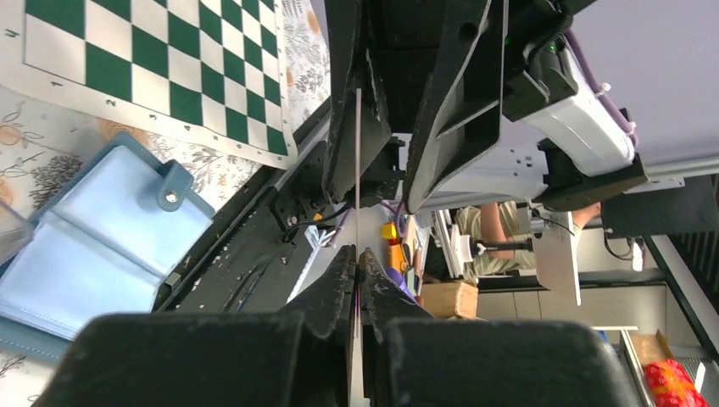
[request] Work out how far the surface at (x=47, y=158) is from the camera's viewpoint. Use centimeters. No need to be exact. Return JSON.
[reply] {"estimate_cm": 25}
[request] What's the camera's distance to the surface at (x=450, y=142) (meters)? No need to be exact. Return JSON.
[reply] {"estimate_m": 0.18}
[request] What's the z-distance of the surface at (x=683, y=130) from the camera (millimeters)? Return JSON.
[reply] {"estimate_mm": 635}
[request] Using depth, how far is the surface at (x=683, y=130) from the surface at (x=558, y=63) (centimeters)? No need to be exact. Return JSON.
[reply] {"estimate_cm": 54}
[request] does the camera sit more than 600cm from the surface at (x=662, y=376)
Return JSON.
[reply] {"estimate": false}
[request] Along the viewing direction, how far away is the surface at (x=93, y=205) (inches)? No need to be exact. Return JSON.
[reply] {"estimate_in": 10}
